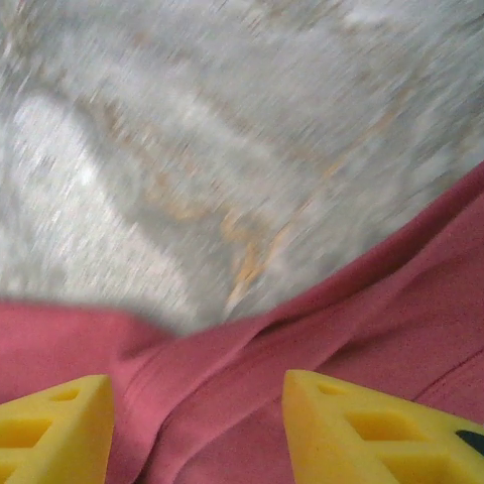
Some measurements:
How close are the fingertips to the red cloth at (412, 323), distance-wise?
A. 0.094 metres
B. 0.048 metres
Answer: A.
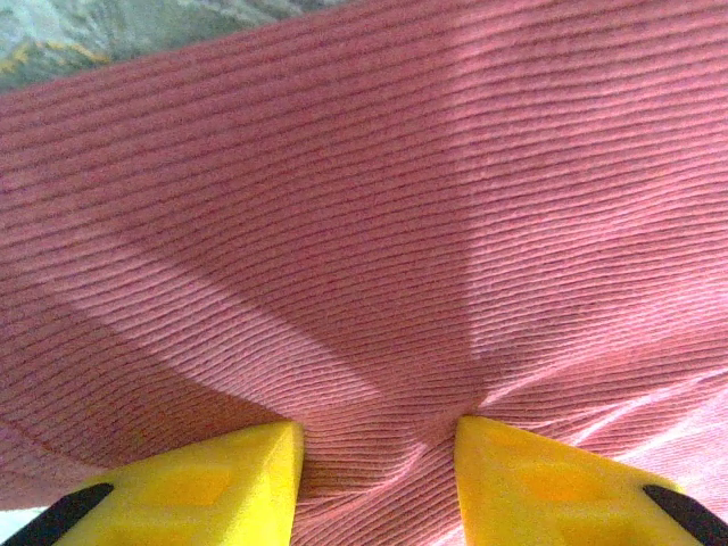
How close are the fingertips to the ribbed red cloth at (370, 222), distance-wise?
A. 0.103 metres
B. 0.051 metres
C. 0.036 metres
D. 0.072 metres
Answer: B.
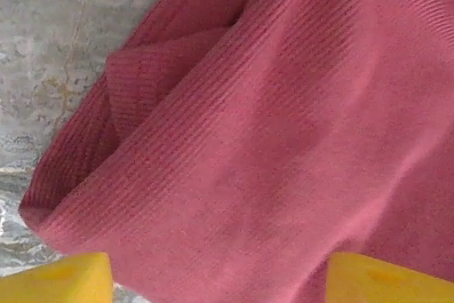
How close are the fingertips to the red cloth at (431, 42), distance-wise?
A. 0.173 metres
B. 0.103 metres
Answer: B.
